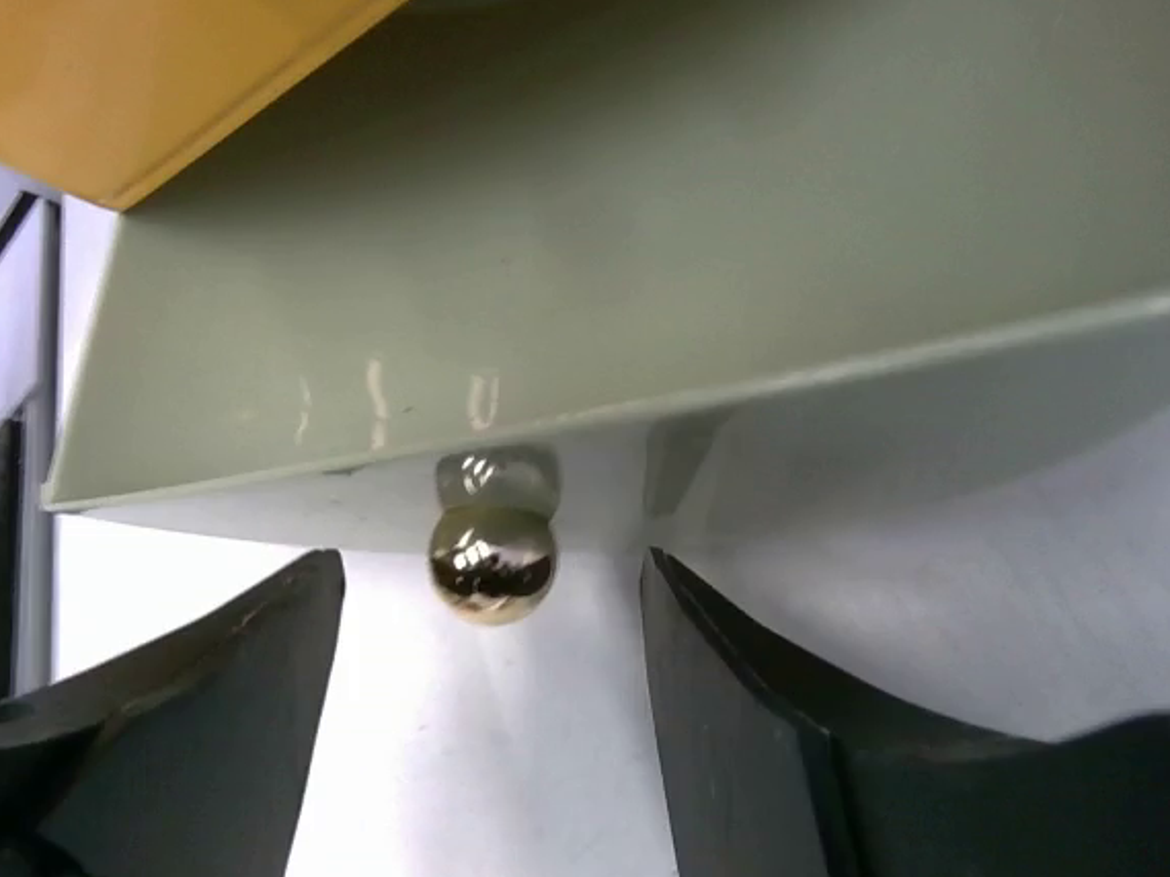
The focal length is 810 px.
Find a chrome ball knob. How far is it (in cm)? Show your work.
Position in the image: (489, 553)
Endpoints: (430, 565), (555, 565)
Size in the image = 555 − 430 = 125 px
True size ≈ 2.1 cm
Distance = focal length × true size ÷ size in the image = 810 × 2.1 ÷ 125 = 13.6 cm
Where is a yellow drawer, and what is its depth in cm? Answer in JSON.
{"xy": [97, 85], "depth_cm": 15.7}
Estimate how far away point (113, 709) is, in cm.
7.6
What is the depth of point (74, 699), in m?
0.079
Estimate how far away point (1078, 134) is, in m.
0.146
